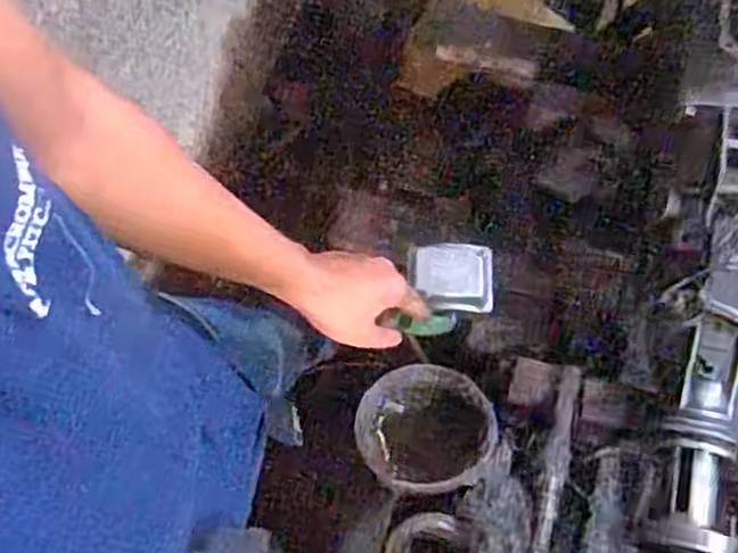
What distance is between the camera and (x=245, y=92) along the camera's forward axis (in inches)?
57.93

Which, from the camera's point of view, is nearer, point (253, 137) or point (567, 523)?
point (567, 523)

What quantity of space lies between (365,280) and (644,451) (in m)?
0.267

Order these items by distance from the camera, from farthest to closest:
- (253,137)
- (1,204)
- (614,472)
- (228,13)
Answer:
(253,137) → (228,13) → (614,472) → (1,204)

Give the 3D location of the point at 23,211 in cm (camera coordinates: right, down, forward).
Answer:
(-10.9, -2.1, 24.7)

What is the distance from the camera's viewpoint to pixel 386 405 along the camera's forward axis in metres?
0.743

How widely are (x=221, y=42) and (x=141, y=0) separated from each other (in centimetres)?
33.0

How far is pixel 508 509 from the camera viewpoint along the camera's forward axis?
0.667m

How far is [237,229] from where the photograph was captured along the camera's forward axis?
52.9 cm

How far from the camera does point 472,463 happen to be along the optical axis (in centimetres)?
68.0

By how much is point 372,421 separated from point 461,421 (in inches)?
3.42

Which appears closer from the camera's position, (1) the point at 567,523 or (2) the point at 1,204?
(2) the point at 1,204

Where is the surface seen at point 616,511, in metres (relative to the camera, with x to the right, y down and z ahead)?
(0.202, 0.192, 0.640)

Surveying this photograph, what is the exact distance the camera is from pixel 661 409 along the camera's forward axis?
655mm

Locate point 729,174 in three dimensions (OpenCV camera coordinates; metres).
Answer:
(0.305, -0.086, 0.663)

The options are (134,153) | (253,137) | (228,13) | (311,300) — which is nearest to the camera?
(134,153)

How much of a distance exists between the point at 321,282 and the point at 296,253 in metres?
0.029

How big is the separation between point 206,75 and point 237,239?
2.980ft

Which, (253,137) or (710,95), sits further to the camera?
(253,137)

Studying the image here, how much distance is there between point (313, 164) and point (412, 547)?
36.76 inches

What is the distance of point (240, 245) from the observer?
0.533 m

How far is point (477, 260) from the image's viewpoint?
0.785 metres

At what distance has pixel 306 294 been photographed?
22.74 inches
